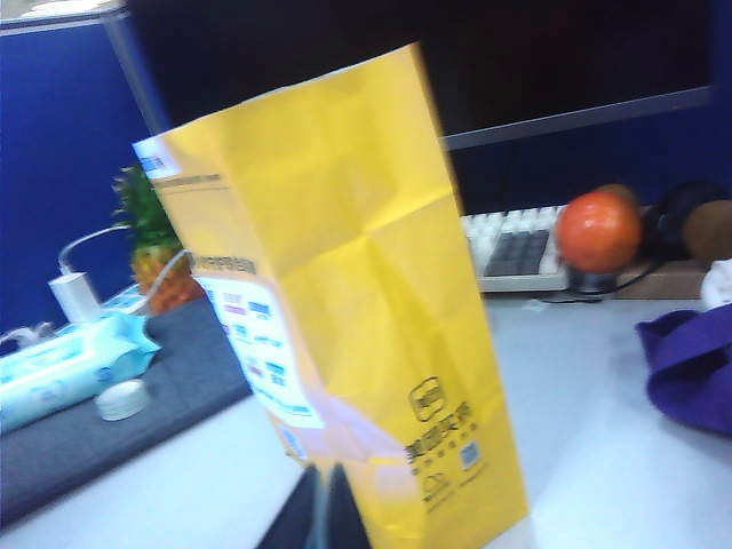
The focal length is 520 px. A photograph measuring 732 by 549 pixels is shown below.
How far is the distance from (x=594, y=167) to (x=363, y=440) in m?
0.498

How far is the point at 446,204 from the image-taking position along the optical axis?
0.253 metres

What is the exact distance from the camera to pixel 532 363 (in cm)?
46.0

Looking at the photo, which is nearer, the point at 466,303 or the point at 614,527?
the point at 466,303

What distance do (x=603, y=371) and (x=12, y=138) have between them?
796 millimetres

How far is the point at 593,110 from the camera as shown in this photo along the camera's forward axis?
479 millimetres

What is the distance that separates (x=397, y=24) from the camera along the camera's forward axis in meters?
0.519

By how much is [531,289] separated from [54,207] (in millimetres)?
685

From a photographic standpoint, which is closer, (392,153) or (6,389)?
(392,153)

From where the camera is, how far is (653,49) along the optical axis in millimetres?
442

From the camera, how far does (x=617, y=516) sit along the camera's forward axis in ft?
1.011

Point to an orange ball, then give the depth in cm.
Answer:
[598,230], 47.9 cm

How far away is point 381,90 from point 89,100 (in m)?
0.743

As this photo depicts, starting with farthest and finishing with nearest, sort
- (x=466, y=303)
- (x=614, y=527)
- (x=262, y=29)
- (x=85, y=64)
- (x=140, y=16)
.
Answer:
(x=85, y=64), (x=140, y=16), (x=262, y=29), (x=614, y=527), (x=466, y=303)

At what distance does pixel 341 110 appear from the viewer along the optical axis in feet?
0.736

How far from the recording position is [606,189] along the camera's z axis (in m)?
0.536

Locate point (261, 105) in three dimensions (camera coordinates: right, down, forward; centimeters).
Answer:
(-4.4, -6.5, 20.4)

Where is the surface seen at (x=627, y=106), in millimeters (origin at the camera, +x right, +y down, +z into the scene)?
(227, -148, 467)
